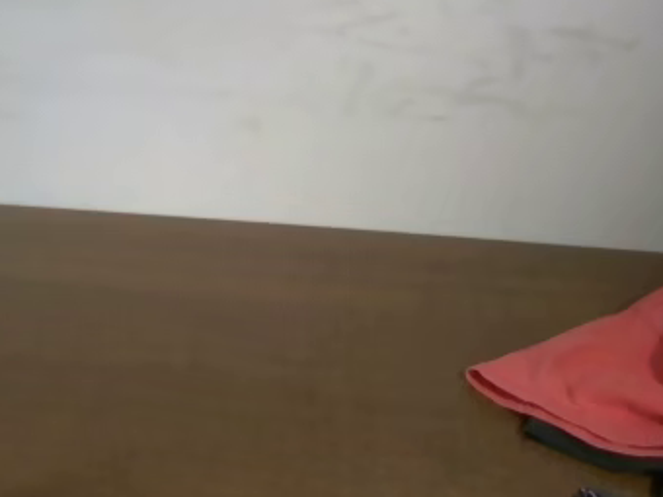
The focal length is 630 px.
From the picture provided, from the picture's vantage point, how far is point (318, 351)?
0.442 m

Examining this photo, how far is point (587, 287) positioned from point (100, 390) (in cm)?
40.8

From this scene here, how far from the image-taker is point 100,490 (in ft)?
1.019

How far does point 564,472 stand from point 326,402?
13.9 cm

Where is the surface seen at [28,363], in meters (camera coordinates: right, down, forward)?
(-0.203, 0.077, 0.400)

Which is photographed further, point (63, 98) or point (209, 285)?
point (63, 98)

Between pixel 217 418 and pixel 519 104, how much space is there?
39.3cm

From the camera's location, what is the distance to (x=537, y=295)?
54.4 cm

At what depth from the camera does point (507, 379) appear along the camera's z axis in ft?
1.384

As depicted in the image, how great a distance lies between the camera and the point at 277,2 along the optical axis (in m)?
0.554

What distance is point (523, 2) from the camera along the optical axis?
0.552 m

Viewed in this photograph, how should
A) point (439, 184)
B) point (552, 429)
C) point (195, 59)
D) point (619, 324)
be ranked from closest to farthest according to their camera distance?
1. point (552, 429)
2. point (619, 324)
3. point (195, 59)
4. point (439, 184)

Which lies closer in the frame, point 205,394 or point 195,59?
point 205,394

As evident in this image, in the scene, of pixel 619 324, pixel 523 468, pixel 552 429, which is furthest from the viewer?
pixel 619 324

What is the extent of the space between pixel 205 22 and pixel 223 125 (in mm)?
92

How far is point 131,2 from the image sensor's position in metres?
0.555

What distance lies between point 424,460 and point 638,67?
406 mm

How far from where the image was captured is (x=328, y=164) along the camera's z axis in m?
0.614

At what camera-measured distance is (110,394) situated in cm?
38.1

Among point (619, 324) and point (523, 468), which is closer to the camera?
point (523, 468)

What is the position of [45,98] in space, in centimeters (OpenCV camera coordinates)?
(-27.5, -14.5, 58.9)

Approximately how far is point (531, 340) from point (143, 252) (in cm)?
33.1

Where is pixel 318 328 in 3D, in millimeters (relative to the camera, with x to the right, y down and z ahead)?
(-10, 60, 469)
